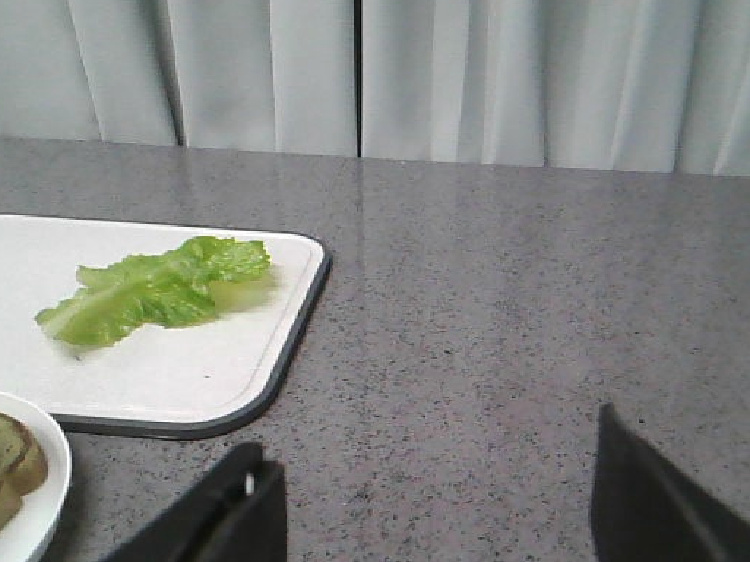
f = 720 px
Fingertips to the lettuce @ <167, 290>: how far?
Approx. 41 cm
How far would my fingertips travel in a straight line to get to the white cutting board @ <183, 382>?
Approx. 35 cm
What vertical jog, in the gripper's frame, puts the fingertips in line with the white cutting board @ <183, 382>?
13 cm down
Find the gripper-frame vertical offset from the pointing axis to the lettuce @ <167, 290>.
10 cm down
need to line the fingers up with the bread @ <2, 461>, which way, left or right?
Left
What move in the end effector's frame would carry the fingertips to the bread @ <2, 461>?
20 cm left, 13 cm down, 20 cm forward
